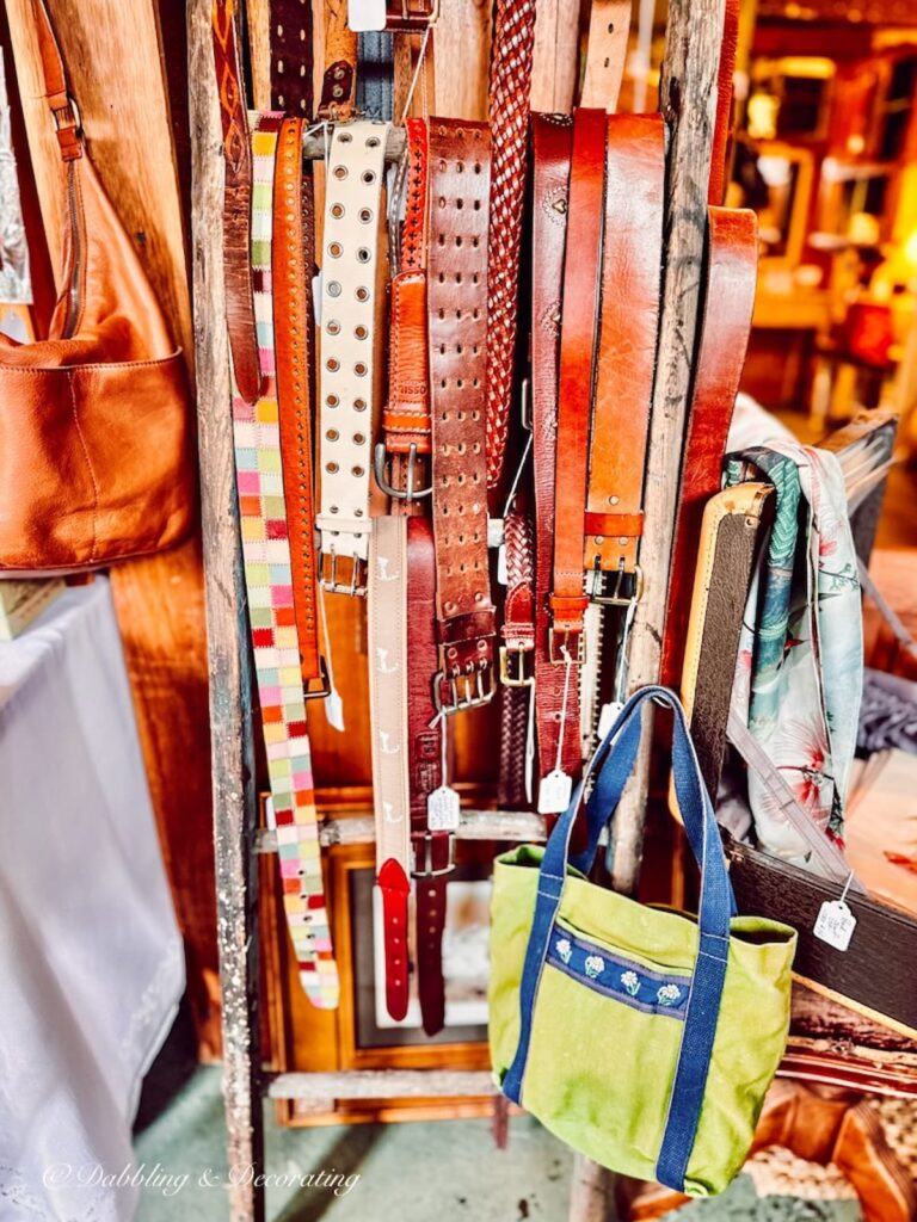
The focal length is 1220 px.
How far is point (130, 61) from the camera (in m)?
1.025
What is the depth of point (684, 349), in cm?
95.3
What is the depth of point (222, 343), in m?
0.954
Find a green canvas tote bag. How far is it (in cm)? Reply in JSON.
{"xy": [635, 991], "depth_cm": 101.0}
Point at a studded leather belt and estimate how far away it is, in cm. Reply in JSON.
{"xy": [461, 407], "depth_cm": 93.9}
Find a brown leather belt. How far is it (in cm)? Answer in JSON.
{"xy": [547, 423], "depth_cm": 96.2}
